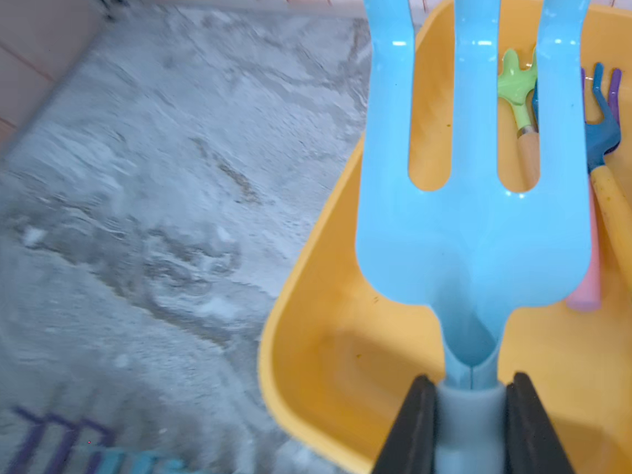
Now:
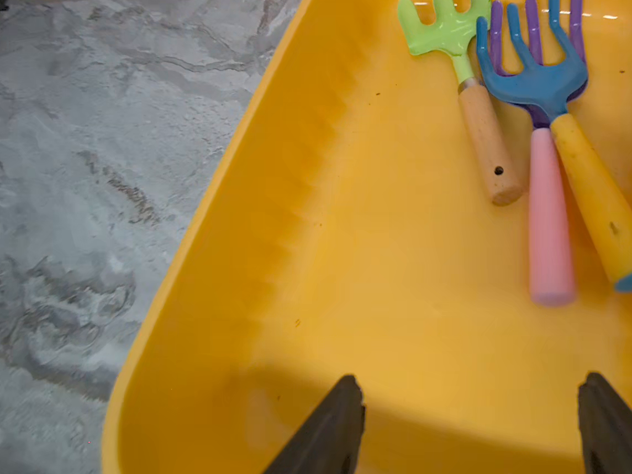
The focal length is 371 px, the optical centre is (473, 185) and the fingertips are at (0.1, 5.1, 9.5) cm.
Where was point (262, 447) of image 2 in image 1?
[350, 389]
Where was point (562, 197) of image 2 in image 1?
[595, 228]
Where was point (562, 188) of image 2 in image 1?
[596, 221]
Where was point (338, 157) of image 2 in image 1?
[416, 173]
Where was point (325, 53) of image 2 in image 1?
[421, 92]
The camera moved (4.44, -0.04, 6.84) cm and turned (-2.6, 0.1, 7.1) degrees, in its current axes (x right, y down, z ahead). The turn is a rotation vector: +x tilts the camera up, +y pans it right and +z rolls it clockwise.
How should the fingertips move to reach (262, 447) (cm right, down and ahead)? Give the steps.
Same point in image 1: (350, 389)
Lens distortion: small
With the camera's turn undone = (350, 389) rotated by (2.6, -0.1, -7.1) degrees = (377, 381)
Disparity in x = 377 - 262 = 115 px
Pixels from centre = 377 - 473 = -96 px
Depth = (focal length * move right - pixels from centre * move ahead) / disparity = (371 * 4.44 - (-96) * 6.84) / 115 = (1647.24 - (-656.64)) / 115 = 2303.88 / 115 = 20.0 cm
Right of the camera: about -11.3 cm
Down from the camera: about 13.2 cm
From the fingertips = (right, down, depth) - fingertips = (-11.3, 13.2, 20.0) - (0.1, 5.1, 9.5) = (-11.4, 8.1, 10.5) cm
Between the fingers? no
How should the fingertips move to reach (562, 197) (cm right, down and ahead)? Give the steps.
Same point in image 1: (595, 228)
Lens distortion: small
With the camera's turn undone = (595, 228) rotated by (2.6, -0.1, -7.1) degrees = (597, 196)
Disparity in x = 597 - 562 = 35 px
Pixels from centre = 597 - 473 = 124 px
Depth = (focal length * move right - pixels from centre * move ahead) / disparity = (371 * 4.44 - 124 * 6.84) / 35 = (1647.24 - 848.16) / 35 = 799.08 / 35 = 22.8 cm
Right of the camera = (x - centre x) * depth / focal length = (562 - 473) * 22.8 / 371 = 5.5 cm
Down from the camera = (y - centre y) * depth / focal length = (197 - 185) * 22.8 / 371 = 0.7 cm
From the fingertips = (right, down, depth) - fingertips = (5.5, 0.7, 22.8) - (0.1, 5.1, 9.5) = (5.4, -4.4, 13.3) cm
Between the fingers? no
